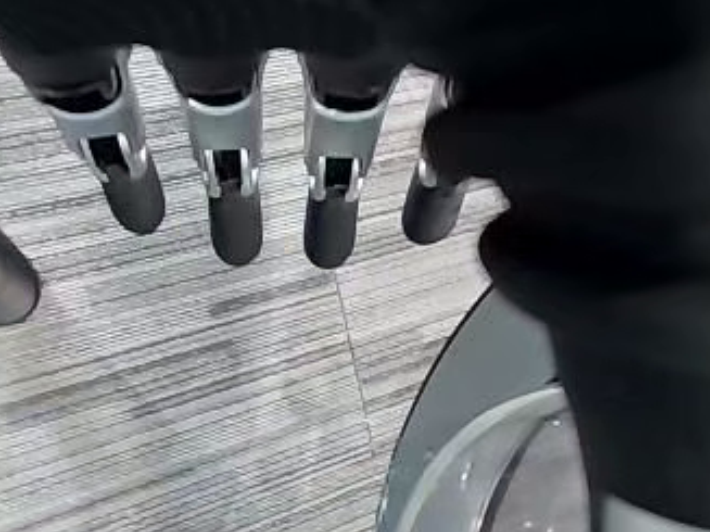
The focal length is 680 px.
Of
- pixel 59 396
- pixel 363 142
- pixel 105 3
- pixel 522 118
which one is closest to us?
pixel 522 118

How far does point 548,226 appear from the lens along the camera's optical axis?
0.06m

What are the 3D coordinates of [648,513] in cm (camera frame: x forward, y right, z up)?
(6.3, 2.7, -2.3)

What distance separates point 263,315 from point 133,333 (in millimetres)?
110

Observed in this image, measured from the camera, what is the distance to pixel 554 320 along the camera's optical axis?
0.06 metres

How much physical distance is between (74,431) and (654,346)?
0.53m

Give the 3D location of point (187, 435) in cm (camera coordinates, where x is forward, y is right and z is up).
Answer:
(54.6, -14.0, -14.1)

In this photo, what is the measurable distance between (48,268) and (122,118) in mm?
403

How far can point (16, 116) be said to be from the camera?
1.609 feet

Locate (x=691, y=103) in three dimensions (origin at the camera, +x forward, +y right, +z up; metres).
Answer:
(0.047, 0.021, 0.010)

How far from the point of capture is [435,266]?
2.133 feet

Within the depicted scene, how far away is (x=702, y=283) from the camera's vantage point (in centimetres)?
5.2

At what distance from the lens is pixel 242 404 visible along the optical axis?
0.57 meters

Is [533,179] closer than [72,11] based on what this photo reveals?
Yes

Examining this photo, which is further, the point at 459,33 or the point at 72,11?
the point at 72,11

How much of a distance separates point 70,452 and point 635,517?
1.707 feet

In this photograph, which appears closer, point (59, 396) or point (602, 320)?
point (602, 320)

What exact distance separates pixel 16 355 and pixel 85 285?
0.240ft

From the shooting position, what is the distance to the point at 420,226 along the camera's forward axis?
0.19m

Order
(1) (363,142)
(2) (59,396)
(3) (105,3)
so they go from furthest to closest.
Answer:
1. (2) (59,396)
2. (1) (363,142)
3. (3) (105,3)

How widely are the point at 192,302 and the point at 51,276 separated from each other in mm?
109

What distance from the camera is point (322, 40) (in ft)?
0.27

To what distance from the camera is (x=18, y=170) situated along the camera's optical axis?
1.609ft
